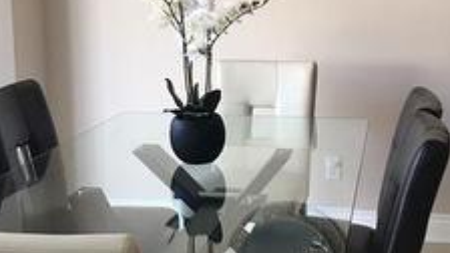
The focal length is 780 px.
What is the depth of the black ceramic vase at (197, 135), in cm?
265.2
